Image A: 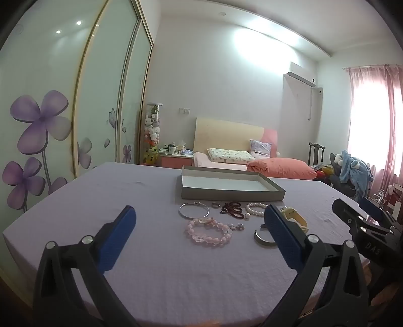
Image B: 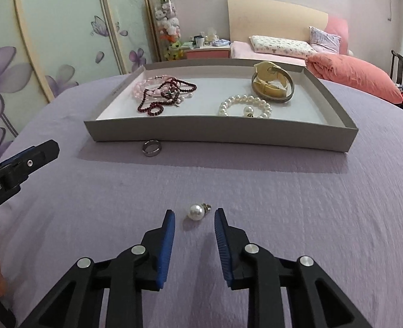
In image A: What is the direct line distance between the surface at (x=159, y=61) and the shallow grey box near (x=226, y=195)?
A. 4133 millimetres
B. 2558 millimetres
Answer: B
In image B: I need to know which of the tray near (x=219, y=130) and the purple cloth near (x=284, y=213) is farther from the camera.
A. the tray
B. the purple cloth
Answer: A
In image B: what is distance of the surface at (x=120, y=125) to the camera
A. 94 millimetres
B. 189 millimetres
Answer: B
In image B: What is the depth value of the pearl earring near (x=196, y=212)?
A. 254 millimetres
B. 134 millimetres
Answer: B
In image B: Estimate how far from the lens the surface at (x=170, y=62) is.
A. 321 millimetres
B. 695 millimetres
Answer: A
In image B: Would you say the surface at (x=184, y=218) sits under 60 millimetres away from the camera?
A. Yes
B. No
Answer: B
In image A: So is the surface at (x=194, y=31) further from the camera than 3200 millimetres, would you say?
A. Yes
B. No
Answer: B
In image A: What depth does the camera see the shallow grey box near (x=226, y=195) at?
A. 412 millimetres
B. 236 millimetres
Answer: A
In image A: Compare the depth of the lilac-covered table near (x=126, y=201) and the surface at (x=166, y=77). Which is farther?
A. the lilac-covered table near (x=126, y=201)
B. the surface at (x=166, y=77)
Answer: B
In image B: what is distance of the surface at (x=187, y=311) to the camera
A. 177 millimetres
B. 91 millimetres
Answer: B
